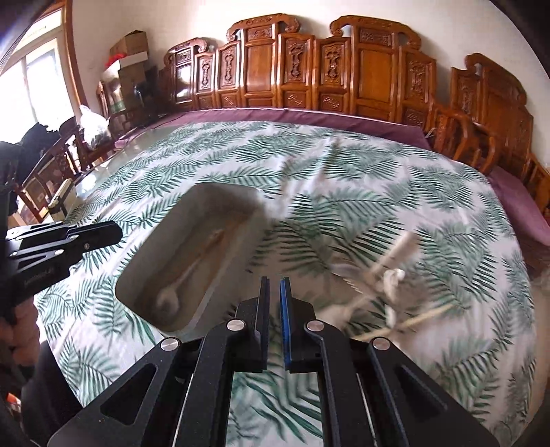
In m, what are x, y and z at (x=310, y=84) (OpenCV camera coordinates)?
(0.214, -0.853, 0.990)

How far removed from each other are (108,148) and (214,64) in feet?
3.618

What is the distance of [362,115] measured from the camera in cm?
97.2

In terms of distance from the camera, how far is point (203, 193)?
0.308 m

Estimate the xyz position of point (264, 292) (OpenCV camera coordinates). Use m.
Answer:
(-0.005, 0.030, 0.105)

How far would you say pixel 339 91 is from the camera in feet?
3.117

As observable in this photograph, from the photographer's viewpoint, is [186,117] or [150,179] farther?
[186,117]

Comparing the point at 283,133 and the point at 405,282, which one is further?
the point at 283,133

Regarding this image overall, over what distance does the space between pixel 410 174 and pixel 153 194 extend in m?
0.553

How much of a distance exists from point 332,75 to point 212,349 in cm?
129.8

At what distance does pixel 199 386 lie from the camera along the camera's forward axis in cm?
4.8

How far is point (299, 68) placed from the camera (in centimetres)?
96.1

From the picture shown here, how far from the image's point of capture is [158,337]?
0.648 feet

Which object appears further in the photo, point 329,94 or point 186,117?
point 186,117

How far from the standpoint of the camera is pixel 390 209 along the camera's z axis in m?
0.306

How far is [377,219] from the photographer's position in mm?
295

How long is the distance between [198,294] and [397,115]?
122.5 cm

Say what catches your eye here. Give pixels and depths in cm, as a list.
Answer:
- spoon [168, 300]: 22.9 cm
- grey metal tray [219, 193]: 30.8 cm
